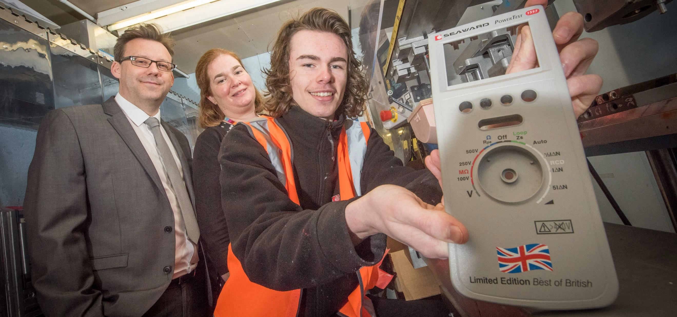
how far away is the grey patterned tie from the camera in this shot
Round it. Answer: 0.84 metres
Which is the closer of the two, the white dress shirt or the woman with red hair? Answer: The white dress shirt
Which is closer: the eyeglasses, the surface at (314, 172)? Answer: The surface at (314, 172)
